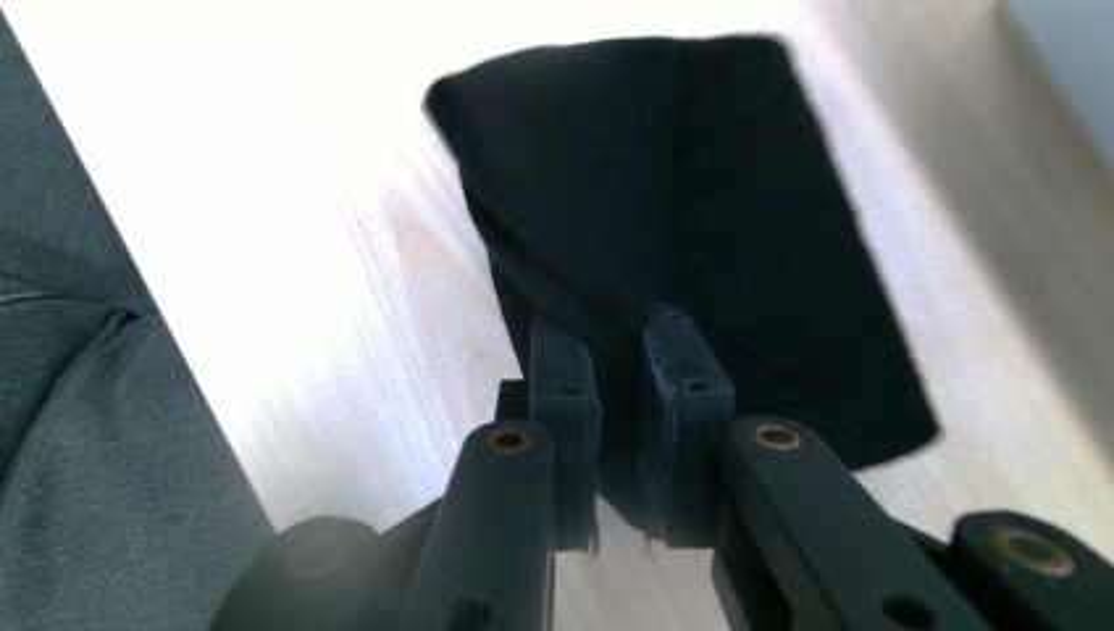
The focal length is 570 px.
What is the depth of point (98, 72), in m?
0.156
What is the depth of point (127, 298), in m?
0.281
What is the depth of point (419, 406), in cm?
14.8
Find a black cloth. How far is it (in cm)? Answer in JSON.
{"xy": [655, 193], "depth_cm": 11.1}
